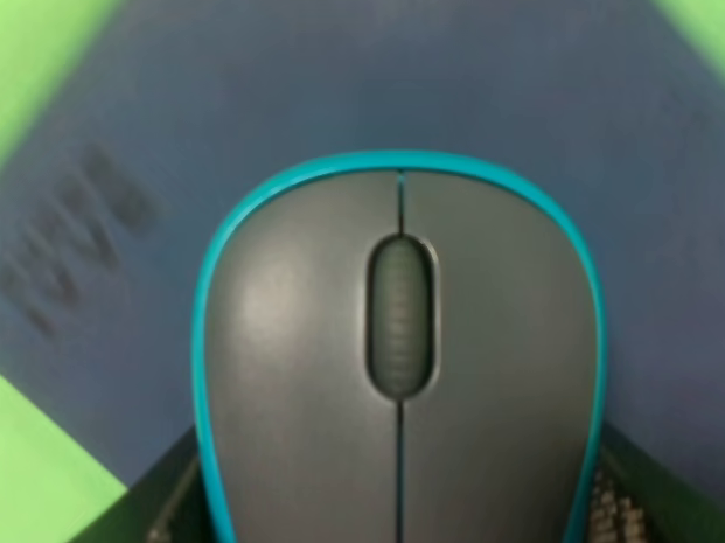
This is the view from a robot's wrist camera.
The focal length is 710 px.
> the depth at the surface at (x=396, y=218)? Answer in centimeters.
10.3
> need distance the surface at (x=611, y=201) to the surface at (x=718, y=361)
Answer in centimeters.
4.5
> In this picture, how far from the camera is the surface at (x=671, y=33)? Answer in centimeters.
15.0
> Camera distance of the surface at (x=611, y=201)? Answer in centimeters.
15.7
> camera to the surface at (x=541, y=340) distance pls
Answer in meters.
0.102
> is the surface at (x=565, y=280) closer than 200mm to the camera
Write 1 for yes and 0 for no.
1
